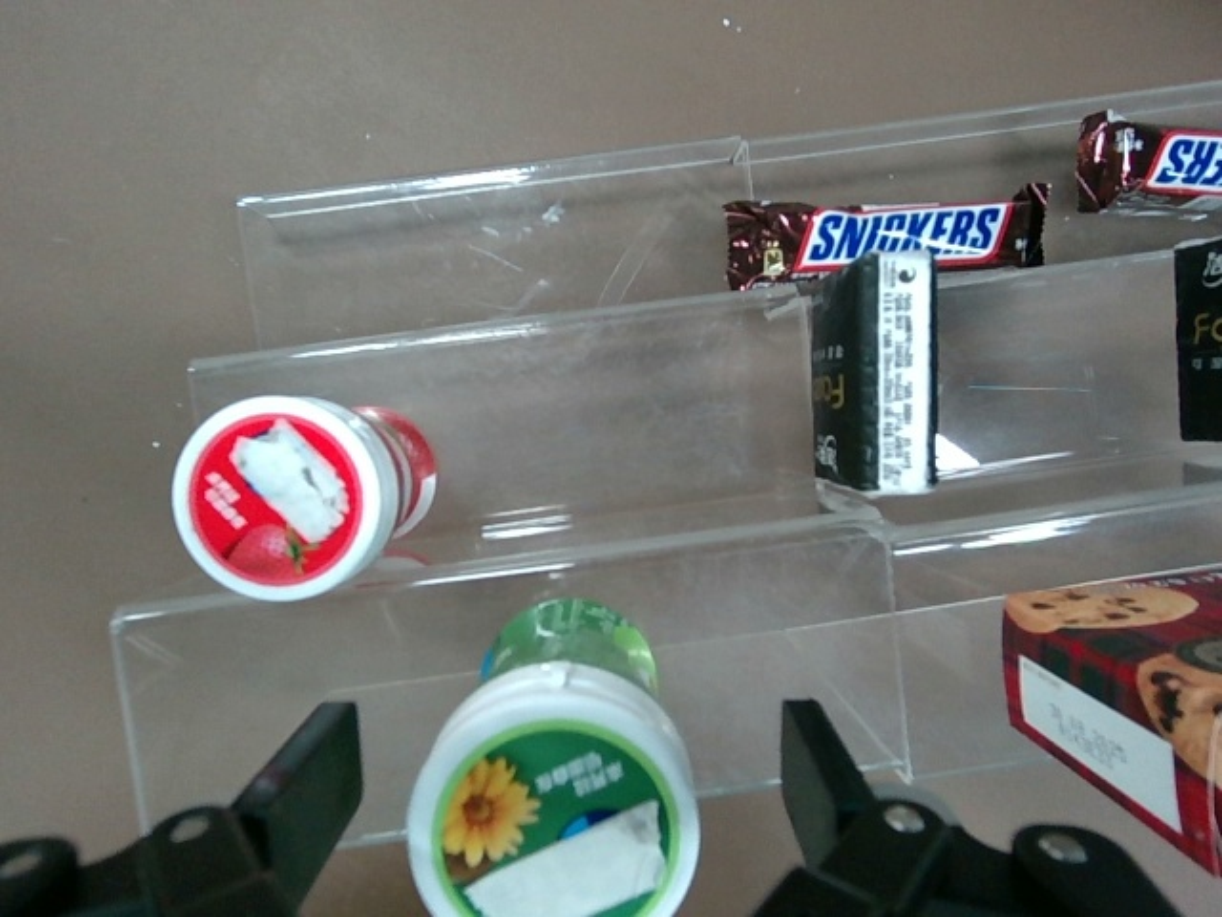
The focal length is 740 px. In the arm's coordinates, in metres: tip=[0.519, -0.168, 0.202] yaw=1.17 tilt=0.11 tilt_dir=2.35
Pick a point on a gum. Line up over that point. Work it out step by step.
Gum: at (554, 793)
Spot straight below the gripper: (573, 712)
Offset right in the picture ≈ -0.003 m
Offset up in the picture ≈ -0.008 m
Picture right, in the arm's axes = (cos(yaw), sin(yaw)) = (cos(1.17), sin(1.17)) = (0.390, 0.921)
Picture up, in the arm's axes = (-sin(yaw), cos(yaw)) = (-0.921, 0.390)
Move = offset right · picture right + offset up · picture up = -0.003 · (0.390, 0.921) + (-0.008) · (-0.921, 0.390) = (0.006, -0.006) m
New position = tip + move = (0.519, -0.168) + (0.006, -0.006) = (0.525, -0.174) m
Distance to move = √(0.006² + (-0.006)²) = 0.008 m
Lined up to begin with (within 0.02 m)? 0.008 < 0.02, so yes
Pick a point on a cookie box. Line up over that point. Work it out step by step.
Cookie box: at (1127, 698)
Spot straight below the gripper: (573, 712)
Offset right in the picture ≈ 0.125 m
Offset up in the picture ≈ -0.005 m
Picture right, in the arm's axes = (cos(yaw), sin(yaw)) = (cos(1.17), sin(1.17)) = (0.390, 0.921)
Picture up, in the arm's axes = (-sin(yaw), cos(yaw)) = (-0.921, 0.390)
Move = offset right · picture right + offset up · picture up = 0.125 · (0.390, 0.921) + (-0.005) · (-0.921, 0.390) = (0.053, 0.113) m
New position = tip + move = (0.519, -0.168) + (0.053, 0.113) = (0.572, -0.055) m
Distance to move = √(0.053² + 0.113²) = 0.125 m
Lined up to begin with (within 0.02 m)? 0.125 ≥ 0.02, so no
